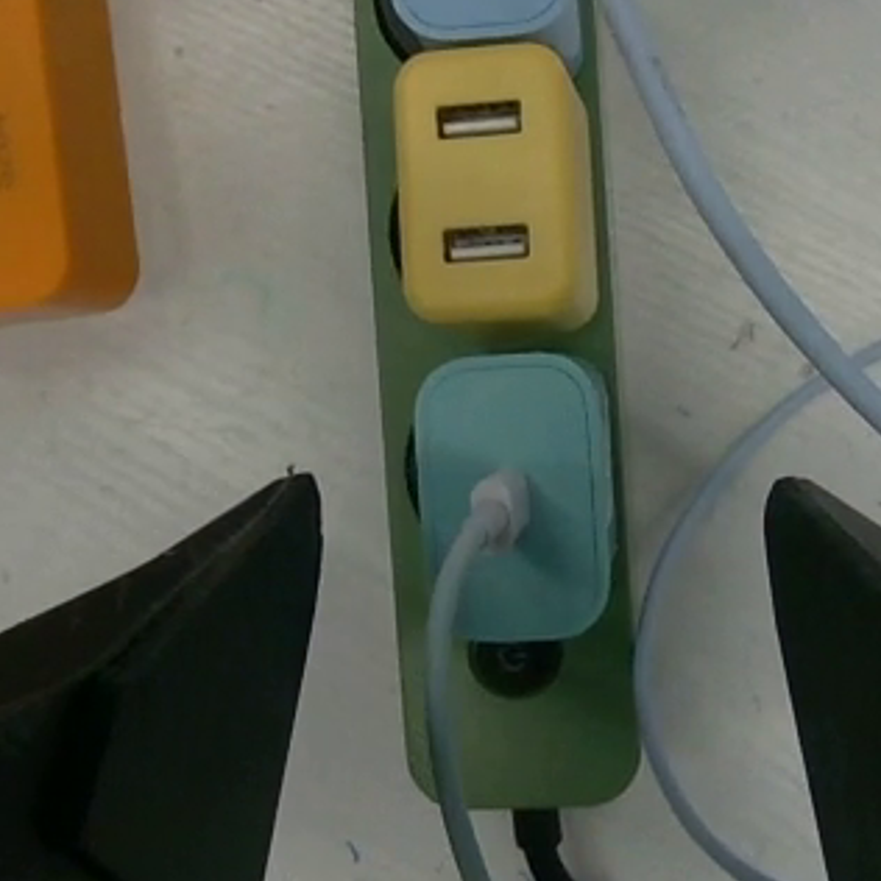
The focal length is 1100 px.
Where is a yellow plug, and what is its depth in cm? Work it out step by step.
Location: (489, 118)
Edges: (489, 48), (502, 324)
Apparent size = √((502 - 489)² + (324 - 48)²) = 276 px
True size ≈ 3.9 cm
Distance = focal length × true size / apparent size = 1100 × 3.9 / 276 = 15.5 cm
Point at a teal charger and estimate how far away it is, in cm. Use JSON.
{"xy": [525, 411], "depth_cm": 16.0}
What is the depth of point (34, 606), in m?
0.245
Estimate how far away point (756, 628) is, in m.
0.232
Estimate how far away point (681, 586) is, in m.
0.233
